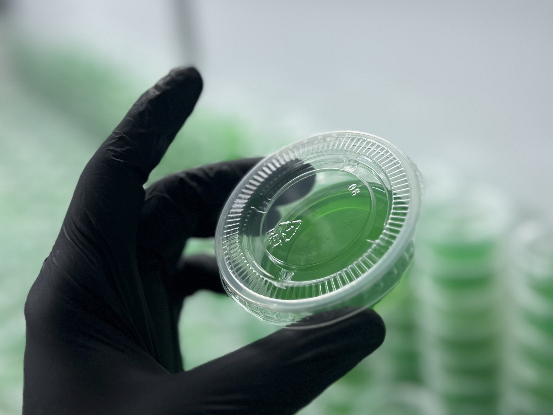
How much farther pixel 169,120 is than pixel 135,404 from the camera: 6 centimeters.
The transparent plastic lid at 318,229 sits 30 centimeters from the camera.
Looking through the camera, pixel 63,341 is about 28 centimeters away.
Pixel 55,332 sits 28 centimeters from the camera.
